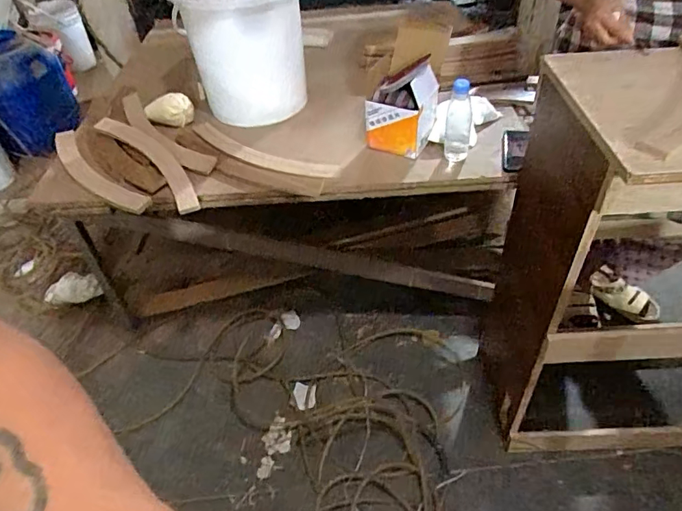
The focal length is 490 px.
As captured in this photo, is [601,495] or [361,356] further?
[361,356]

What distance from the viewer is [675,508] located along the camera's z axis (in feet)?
3.944

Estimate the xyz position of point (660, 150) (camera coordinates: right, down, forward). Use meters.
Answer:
(0.435, -0.143, 0.645)

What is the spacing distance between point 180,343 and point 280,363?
1.240 feet

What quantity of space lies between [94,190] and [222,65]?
1.411 ft

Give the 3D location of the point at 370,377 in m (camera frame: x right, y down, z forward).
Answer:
(0.090, 0.370, 1.502)

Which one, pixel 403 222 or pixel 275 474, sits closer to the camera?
pixel 275 474

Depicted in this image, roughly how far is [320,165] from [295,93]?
269mm

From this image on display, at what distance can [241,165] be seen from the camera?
1155 millimetres

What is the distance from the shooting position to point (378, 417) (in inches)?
54.46

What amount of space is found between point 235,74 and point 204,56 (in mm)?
92

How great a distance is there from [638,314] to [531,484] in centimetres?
71.3

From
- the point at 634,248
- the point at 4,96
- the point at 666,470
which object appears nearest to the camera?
the point at 666,470

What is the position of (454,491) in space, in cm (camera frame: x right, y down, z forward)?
(29.1, 60.1, 126.0)

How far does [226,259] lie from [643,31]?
130.6cm

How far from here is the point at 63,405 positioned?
313 mm

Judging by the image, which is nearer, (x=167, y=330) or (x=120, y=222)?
(x=120, y=222)

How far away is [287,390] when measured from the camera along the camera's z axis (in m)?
1.500

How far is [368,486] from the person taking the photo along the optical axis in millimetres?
1294

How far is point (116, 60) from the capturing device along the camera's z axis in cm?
207.1

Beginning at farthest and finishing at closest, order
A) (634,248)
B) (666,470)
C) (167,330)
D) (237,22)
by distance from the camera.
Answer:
(167,330) → (634,248) → (666,470) → (237,22)

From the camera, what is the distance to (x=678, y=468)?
125.6 cm

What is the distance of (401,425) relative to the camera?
4.480ft
